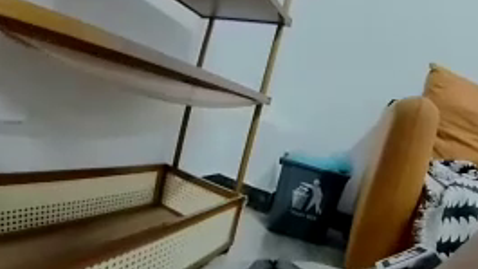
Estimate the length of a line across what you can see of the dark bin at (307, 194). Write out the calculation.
Actual size ≈ 22.7 cm
Edges: (276, 191), (336, 206)
Apparent size = sqrt((336 - 276)^2 + (206 - 191)^2) = 62 px
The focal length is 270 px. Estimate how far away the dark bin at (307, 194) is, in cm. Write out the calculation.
Distance = focal length * actual size / apparent size = 270 * 22.7 / 62 = 98.9 cm
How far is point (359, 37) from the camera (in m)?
1.143
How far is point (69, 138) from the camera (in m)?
0.537
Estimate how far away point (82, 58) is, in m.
0.240
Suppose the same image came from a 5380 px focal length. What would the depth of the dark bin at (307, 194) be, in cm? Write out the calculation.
Distance = focal length * actual size / apparent size = 5380 * 22.7 / 62 = 1969.8 cm
